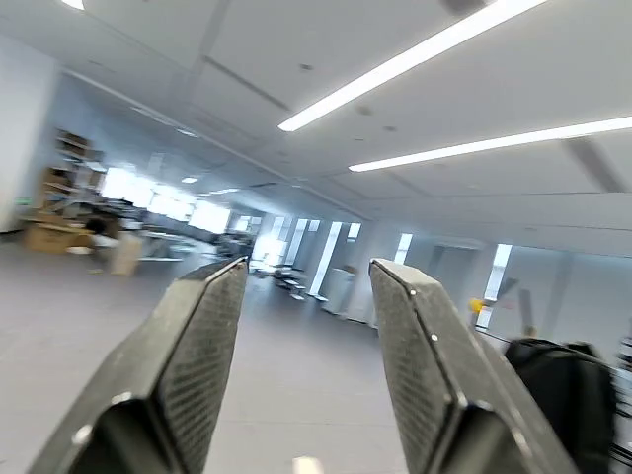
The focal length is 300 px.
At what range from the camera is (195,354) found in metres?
0.06

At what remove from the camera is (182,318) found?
0.201 feet

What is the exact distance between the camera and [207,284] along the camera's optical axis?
0.07 metres

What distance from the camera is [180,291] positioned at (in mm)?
69

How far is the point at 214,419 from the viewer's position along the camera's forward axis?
2.86 inches

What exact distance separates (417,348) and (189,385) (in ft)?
0.15

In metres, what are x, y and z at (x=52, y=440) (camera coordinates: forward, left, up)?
(0.048, 0.044, -0.031)

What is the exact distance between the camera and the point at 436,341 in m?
0.06

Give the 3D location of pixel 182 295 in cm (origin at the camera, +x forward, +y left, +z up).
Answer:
(6.7, 3.0, -0.9)

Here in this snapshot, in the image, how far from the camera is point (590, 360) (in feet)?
2.46

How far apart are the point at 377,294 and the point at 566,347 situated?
3.180ft

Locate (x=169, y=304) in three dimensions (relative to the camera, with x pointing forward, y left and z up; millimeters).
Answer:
(66, 33, -11)

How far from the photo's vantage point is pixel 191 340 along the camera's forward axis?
0.201ft

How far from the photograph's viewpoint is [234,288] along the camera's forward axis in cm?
8.6

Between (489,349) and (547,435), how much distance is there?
1.6cm

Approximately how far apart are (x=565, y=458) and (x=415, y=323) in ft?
0.10
